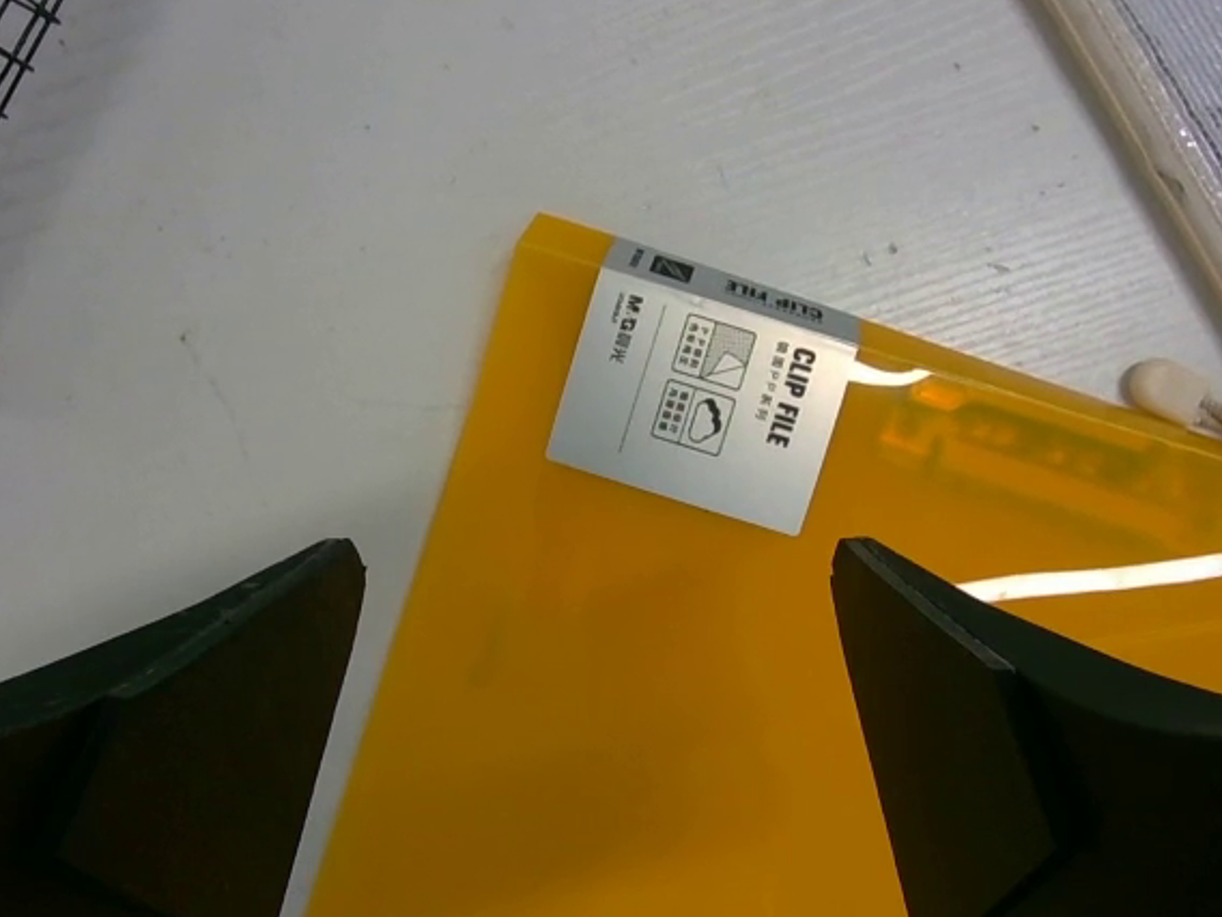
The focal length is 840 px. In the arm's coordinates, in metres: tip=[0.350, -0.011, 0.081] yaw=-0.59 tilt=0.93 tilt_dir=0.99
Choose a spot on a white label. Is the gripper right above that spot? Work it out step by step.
White label: at (708, 377)
Where the gripper would land: (611, 535)
Error right in the image ≈ 0.025 m
Error up in the image ≈ 0.041 m
Image right, in the arm's axes = (cos(yaw), sin(yaw)) = (cos(-0.59), sin(-0.59)) = (0.831, -0.556)
Image up, in the arm's axes = (-sin(yaw), cos(yaw)) = (0.556, 0.831)
Move = error right * image right + error up * image up = 0.025 * (0.831, -0.556) + 0.041 * (0.556, 0.831) = (0.044, 0.020) m
Goal = tip + move = (0.350, -0.011) + (0.044, 0.020) = (0.394, 0.009) m
Length of the move = sqrt(0.044^2 + 0.020^2) = 0.048 m
Lined up (within 0.02 m)? 0.048 >= 0.02, so no
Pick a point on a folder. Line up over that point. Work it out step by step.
Folder: at (612, 769)
Where the gripper would land: (611, 535)
Error right in the image ≈ -0.001 m
Error up in the image ≈ -0.065 m
Image right, in the arm's axes = (cos(yaw), sin(yaw)) = (cos(-0.59), sin(-0.59)) = (0.831, -0.556)
Image up, in the arm's axes = (-sin(yaw), cos(yaw)) = (0.556, 0.831)
Move = error right * image right + error up * image up = -0.001 * (0.831, -0.556) + (-0.065) * (0.556, 0.831) = (-0.037, -0.053) m
Goal = tip + move = (0.350, -0.011) + (-0.037, -0.053) = (0.313, -0.064) m
Length of the move = sqrt((-0.037)^2 + (-0.053)^2) = 0.065 m
Lined up before moving (within 0.02 m)? 0.065 >= 0.02, so no
